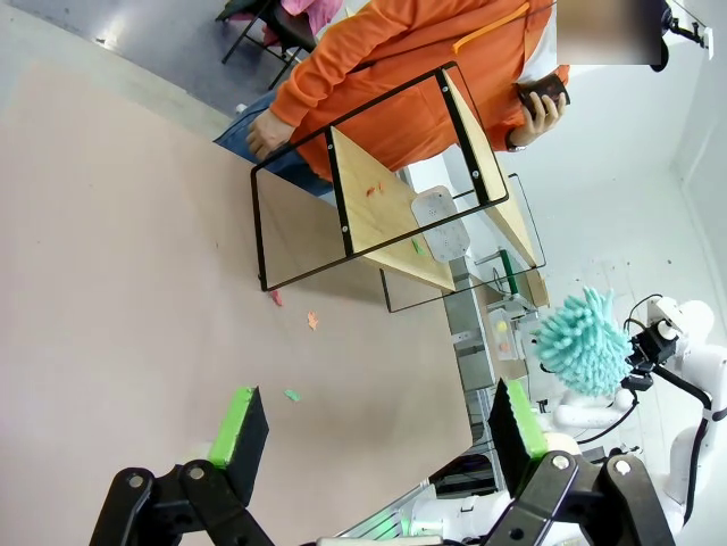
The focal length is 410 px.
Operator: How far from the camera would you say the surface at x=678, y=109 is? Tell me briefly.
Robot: 2.031 m.
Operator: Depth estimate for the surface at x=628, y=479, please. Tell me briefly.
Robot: Estimated at 0.084 m.
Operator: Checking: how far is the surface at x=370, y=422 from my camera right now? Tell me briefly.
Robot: It's 0.694 m away.
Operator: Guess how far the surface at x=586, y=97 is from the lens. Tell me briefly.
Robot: 2.004 m or so.
